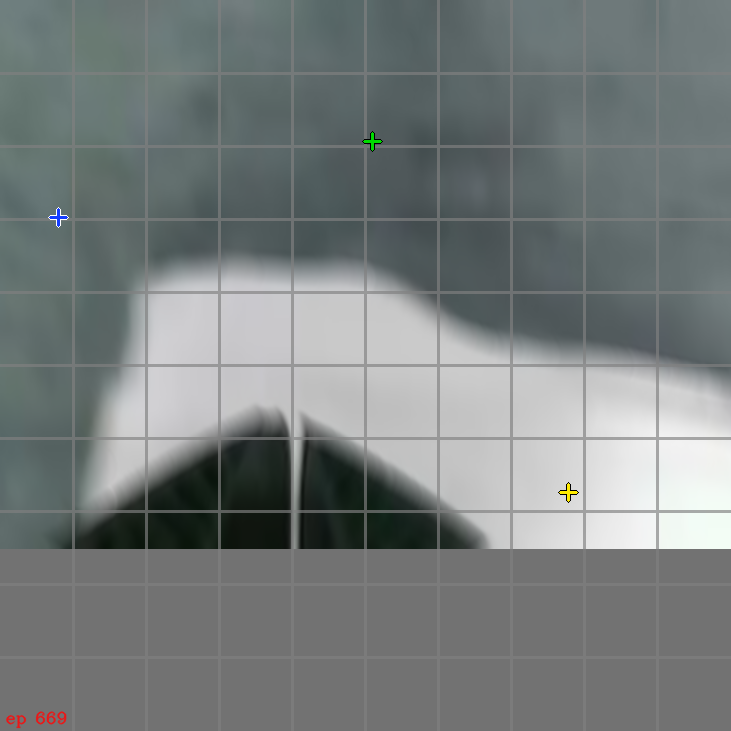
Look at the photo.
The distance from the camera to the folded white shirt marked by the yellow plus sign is 7.4 inches.
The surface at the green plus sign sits 7.8 inches from the camera.
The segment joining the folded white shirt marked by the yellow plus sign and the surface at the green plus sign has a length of 2.9 inches.
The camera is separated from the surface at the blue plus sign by 7.2 inches.
